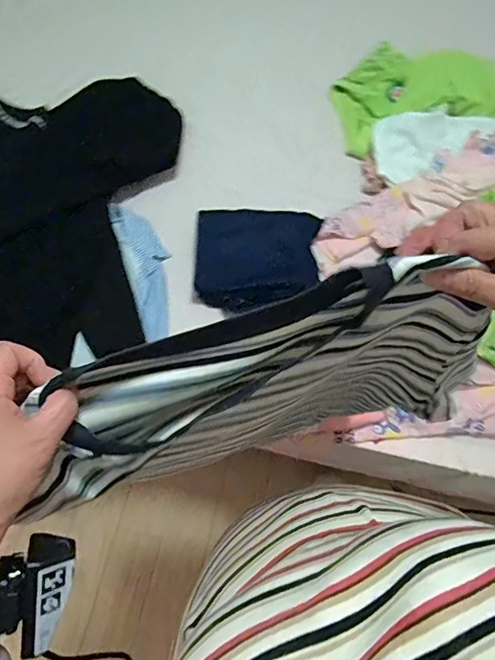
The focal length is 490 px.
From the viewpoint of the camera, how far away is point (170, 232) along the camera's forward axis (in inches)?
40.21

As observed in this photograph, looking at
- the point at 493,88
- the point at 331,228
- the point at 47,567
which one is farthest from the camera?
the point at 493,88

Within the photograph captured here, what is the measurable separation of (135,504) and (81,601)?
25.6cm

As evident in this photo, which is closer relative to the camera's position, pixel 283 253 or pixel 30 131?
pixel 283 253

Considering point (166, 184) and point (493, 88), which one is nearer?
point (166, 184)

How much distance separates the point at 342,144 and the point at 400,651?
3.591 ft

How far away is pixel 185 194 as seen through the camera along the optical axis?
1.06 meters

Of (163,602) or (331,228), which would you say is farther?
(163,602)

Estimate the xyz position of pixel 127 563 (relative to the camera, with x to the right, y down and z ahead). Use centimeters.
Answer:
(-32.2, 62.6, 130.2)

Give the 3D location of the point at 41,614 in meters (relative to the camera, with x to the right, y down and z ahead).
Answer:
(-0.127, 0.175, 0.299)

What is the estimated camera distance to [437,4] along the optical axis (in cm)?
166.8

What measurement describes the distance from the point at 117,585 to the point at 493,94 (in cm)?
155.7

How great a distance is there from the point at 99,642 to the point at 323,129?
4.525 feet

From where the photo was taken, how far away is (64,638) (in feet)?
3.82

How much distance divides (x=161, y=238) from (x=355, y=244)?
400 millimetres

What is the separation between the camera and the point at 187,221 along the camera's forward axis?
1038 millimetres

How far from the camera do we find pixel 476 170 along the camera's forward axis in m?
1.02

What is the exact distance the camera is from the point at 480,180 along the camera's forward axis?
1018mm

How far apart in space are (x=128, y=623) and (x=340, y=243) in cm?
109.7

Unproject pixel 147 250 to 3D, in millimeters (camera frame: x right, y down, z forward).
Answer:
(-198, -157, 961)

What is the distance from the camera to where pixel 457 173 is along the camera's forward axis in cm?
102.0

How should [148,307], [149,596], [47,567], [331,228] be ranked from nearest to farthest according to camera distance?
1. [47,567]
2. [148,307]
3. [331,228]
4. [149,596]

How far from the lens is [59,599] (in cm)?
30.7
